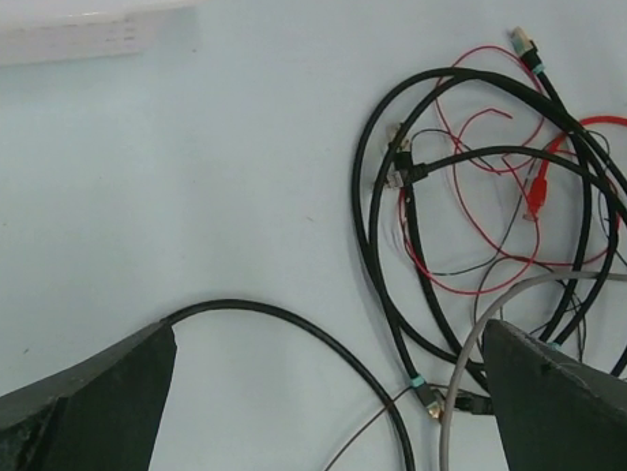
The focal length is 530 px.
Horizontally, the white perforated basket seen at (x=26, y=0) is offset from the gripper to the left.
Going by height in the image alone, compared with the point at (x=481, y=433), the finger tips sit higher.
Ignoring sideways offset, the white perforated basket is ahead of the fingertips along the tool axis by 156 millimetres.
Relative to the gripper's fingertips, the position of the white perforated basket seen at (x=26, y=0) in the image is higher.
